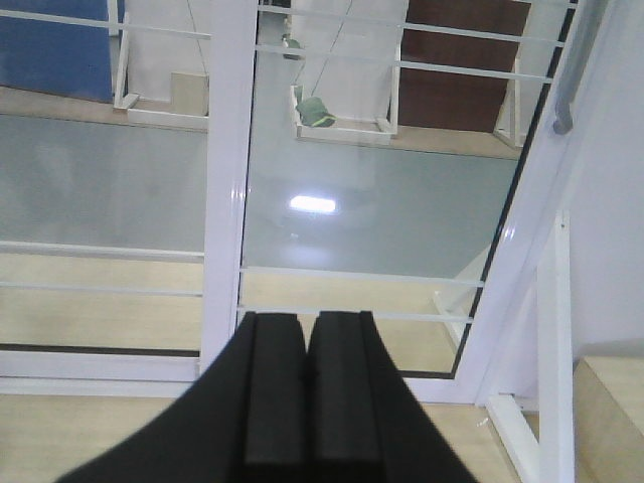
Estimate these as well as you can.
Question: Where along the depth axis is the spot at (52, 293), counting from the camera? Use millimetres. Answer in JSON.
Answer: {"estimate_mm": 1134}

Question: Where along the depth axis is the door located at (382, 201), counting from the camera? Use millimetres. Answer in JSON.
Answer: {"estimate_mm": 1062}

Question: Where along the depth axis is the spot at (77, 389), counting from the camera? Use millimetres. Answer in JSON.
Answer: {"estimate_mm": 1196}

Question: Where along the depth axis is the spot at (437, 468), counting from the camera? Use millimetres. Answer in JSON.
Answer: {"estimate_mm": 71}

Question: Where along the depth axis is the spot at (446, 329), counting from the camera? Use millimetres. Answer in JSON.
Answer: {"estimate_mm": 1238}

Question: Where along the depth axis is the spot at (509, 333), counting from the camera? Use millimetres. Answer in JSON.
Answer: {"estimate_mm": 1229}

